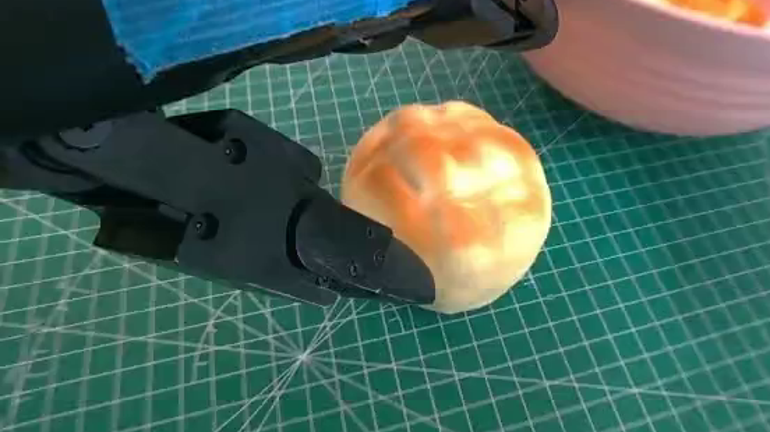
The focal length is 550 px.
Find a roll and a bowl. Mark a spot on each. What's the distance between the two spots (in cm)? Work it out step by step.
Roll: at (447, 204), depth ~ 16.2 cm
Bowl: at (698, 87), depth ~ 18.0 cm
Difference across the image ~ 9.1 cm
Depth difference = 18.0 - 16.2 = 1.8 cm
Straight-line distance = sqrt(difference across the image**2 + depth difference**2) = sqrt(9.1**2 + 1.8**2) = 9.3 cm
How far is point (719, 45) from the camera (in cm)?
16.1
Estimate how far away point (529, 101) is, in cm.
26.4
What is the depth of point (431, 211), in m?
0.16
